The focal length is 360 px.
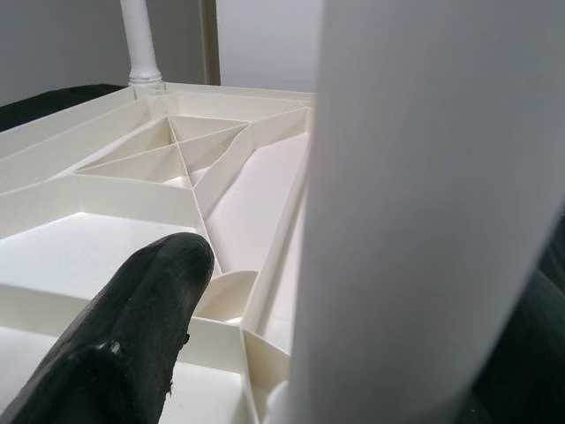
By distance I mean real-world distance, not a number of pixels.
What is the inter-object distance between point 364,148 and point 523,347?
0.129ft

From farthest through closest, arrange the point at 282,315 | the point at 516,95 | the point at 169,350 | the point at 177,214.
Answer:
the point at 177,214, the point at 282,315, the point at 169,350, the point at 516,95

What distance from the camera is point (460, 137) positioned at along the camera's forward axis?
4.1cm

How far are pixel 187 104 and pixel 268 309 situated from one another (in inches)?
14.59

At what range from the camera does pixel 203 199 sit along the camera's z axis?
0.899ft

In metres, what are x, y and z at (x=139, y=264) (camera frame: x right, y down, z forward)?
(-0.029, 0.012, 0.073)

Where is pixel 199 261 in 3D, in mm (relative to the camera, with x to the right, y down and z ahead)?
(-20, 13, 86)

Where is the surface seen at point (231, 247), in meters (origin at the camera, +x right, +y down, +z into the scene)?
(-0.032, 0.027, 0.232)

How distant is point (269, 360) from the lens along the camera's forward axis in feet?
0.437

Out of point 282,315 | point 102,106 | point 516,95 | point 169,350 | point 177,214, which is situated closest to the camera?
point 516,95

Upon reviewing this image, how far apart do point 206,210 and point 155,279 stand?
202 mm

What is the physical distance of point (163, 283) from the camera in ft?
0.231

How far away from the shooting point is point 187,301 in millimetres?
77

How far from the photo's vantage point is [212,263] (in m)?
0.094

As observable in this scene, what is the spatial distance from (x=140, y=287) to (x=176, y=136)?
1.168 feet

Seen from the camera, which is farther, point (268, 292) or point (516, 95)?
point (268, 292)

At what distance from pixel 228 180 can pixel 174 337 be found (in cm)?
26.0

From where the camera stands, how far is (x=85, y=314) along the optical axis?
0.061 metres

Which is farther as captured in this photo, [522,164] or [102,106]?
[102,106]

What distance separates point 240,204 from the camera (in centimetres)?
28.9

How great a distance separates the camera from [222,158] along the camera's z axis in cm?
32.2
